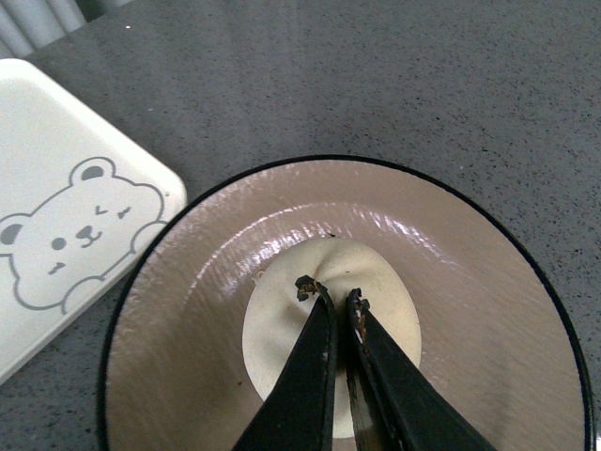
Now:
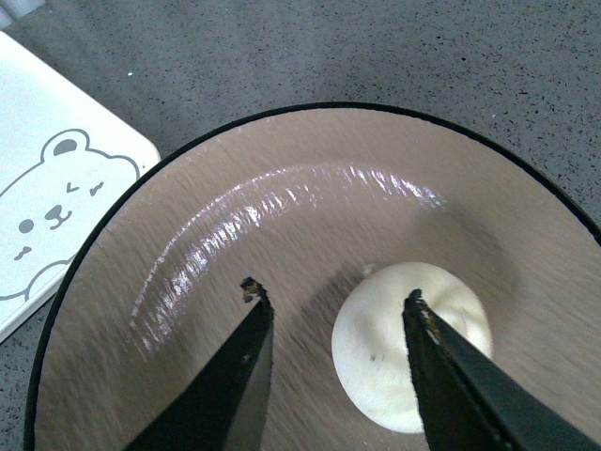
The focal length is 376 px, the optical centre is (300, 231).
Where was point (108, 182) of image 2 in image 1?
[135, 207]
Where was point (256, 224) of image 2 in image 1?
[276, 251]
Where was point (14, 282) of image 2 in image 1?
[49, 294]
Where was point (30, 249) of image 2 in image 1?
[64, 265]
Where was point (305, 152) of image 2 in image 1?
[317, 194]
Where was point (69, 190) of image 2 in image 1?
[98, 212]
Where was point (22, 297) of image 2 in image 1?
[58, 308]
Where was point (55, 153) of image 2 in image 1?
[83, 178]
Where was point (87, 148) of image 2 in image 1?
[114, 175]
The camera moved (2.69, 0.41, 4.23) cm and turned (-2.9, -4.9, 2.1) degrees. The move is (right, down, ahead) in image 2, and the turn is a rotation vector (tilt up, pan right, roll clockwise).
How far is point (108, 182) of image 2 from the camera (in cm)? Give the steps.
In image 1: (135, 207)
Lens distortion: small
Without the rotation = (135, 207) rotated by (2.9, 4.9, -2.1) degrees = (170, 194)
Disparity in x = 170 − 108 = 62 px
Pixels from centre = 170 − 300 = -130 px
Depth = (focal length × move right − pixels from centre × move ahead) ÷ disparity = (376 × 2.69 − (-130) × 4.23) ÷ 62 = (1011.44 − (-549.9)) ÷ 62 = 1561.34 ÷ 62 = 25.2 cm
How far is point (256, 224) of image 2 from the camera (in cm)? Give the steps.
In image 1: (276, 251)
Lens distortion: small
Without the rotation = (276, 251) rotated by (2.9, 4.9, -2.1) degrees = (309, 232)
Disparity in x = 309 − 256 = 53 px
Pixels from centre = 309 − 300 = 9 px
Depth = (focal length × move right − pixels from centre × move ahead) ÷ disparity = (376 × 2.69 − 9 × 4.23) ÷ 53 = (1011.44 − 38.07) ÷ 53 = 973.37 ÷ 53 = 18.4 cm
